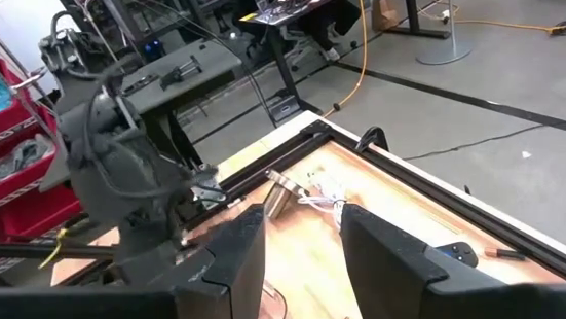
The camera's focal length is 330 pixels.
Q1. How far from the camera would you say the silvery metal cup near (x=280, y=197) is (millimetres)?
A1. 640

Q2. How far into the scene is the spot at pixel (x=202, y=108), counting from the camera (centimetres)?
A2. 352.5

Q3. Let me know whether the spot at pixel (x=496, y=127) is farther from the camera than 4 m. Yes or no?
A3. no

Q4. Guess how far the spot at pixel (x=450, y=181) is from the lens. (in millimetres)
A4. 1710

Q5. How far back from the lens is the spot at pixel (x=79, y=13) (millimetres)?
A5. 2626

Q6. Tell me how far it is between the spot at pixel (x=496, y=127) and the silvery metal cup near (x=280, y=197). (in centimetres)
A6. 177.2

